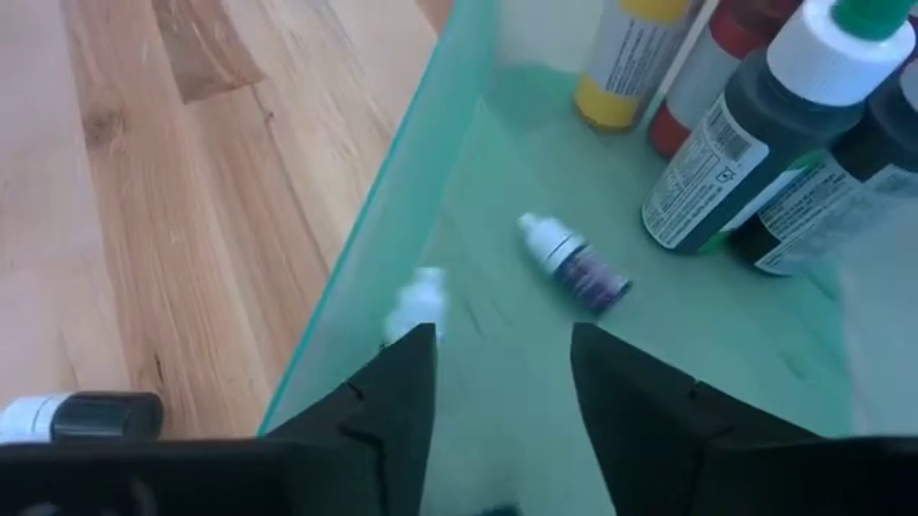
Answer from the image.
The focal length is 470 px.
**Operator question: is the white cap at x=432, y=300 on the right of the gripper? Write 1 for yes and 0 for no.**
0

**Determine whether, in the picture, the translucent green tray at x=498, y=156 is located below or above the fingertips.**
Above.

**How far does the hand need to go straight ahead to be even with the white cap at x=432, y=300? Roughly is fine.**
0.06 meters.

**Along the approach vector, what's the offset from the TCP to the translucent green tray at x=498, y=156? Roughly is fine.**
0.12 meters.

